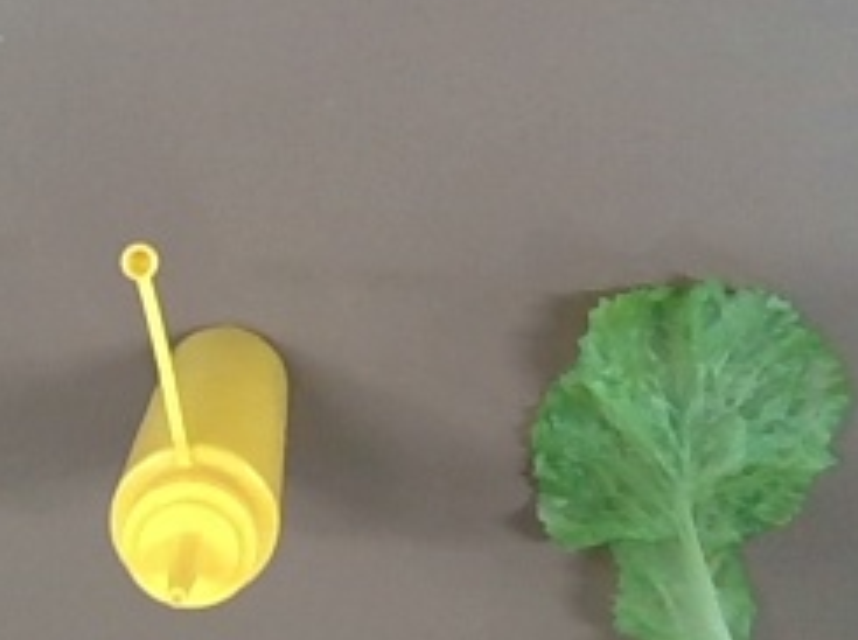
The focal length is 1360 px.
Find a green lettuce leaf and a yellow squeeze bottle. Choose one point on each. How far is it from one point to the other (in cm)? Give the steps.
Green lettuce leaf: at (684, 442), depth ≈ 50.4 cm
Yellow squeeze bottle: at (201, 480), depth ≈ 37.4 cm
Difference across the image ≈ 16.8 cm
Depth difference = 50.4 - 37.4 = 13.0 cm
Distance = √(difference across the image² + depth difference²) = √(16.8² + 13.0²) = 21.2 cm
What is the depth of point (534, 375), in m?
0.518
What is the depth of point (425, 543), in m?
0.532
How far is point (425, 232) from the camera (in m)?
0.506
